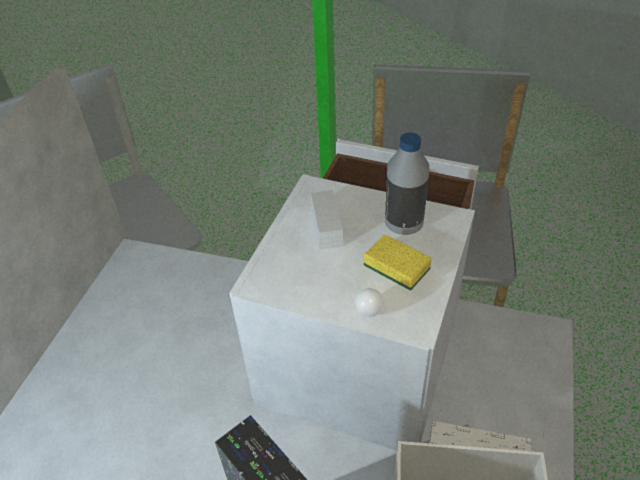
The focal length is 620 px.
Q: Which is further into the scene, the bottle near (x=407, y=187) or the spot at pixel (x=339, y=421)?
A: The spot at pixel (x=339, y=421)
Q: Based on this photo, what's the distance between the ball near (x=369, y=302) and the sponge near (x=397, y=262)?
A: About 9.4 centimeters
Q: Depth-wise, the spot at pixel (x=255, y=385) or the sponge near (x=397, y=262): which comes first?
A: The sponge near (x=397, y=262)
Q: What depth does the camera see the ball near (x=369, y=302) at?
A: About 84.2 centimeters
Q: How far does the spot at pixel (x=564, y=38) lie from the point of view of this shot?
A: About 295.4 centimeters
Q: How far are the spot at pixel (x=426, y=235) and the bottle near (x=407, y=187) from each other?
A: About 10.4 centimeters
